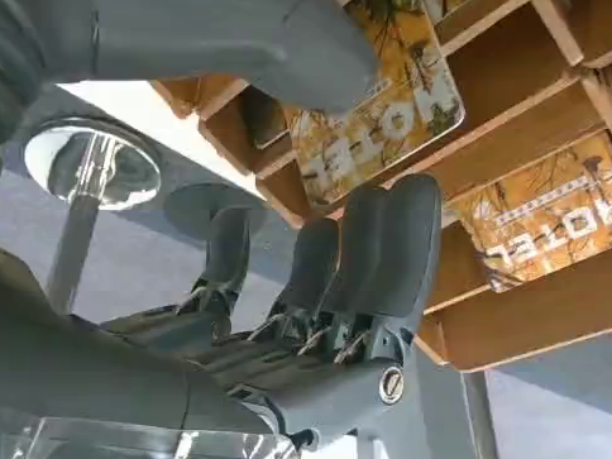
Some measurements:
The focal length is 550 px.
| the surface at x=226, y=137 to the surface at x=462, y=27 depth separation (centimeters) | 4.4 |
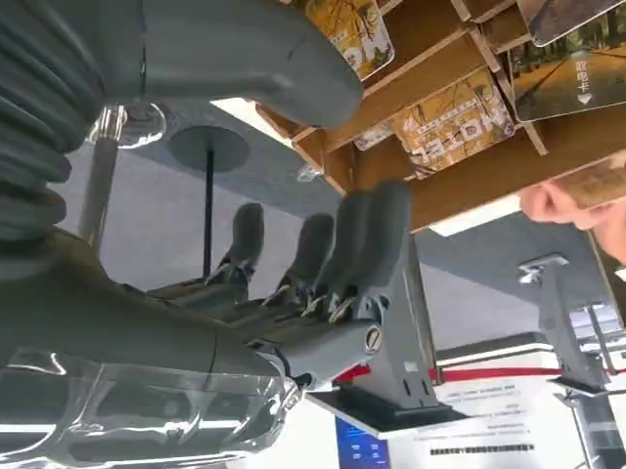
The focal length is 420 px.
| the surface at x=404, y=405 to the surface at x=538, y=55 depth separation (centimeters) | 97.2 |
